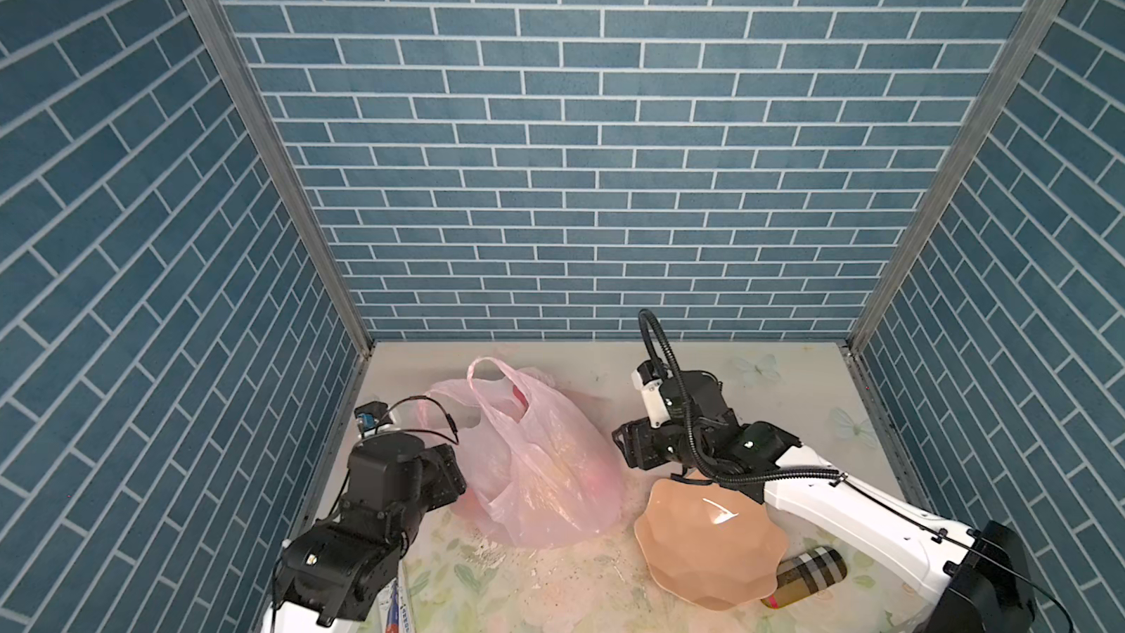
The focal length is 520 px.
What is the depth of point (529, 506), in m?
0.838
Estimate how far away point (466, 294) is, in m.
1.164
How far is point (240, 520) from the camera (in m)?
0.829
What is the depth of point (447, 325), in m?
1.247
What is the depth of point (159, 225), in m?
0.678
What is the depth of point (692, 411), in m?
0.608
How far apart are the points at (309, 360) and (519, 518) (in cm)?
56.9
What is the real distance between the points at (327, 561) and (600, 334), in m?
0.896
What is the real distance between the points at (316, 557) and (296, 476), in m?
0.635
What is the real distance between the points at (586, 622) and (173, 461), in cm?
63.5
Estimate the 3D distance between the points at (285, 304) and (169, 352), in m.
0.280
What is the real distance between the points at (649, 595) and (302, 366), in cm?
78.3
